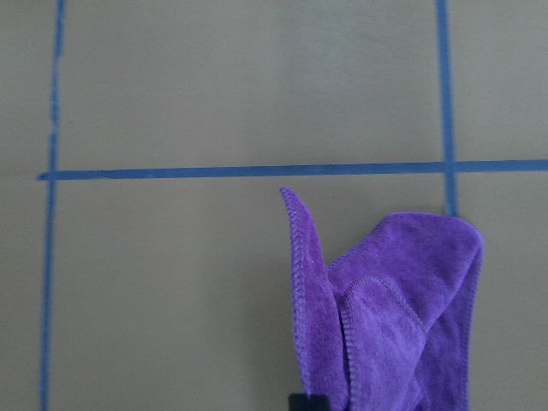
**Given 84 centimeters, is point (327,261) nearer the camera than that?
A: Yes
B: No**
A

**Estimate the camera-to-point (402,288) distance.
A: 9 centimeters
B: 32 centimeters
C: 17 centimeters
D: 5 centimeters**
B

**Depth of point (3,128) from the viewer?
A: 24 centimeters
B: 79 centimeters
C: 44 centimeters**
C

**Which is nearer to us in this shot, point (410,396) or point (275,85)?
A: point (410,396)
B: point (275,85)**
A

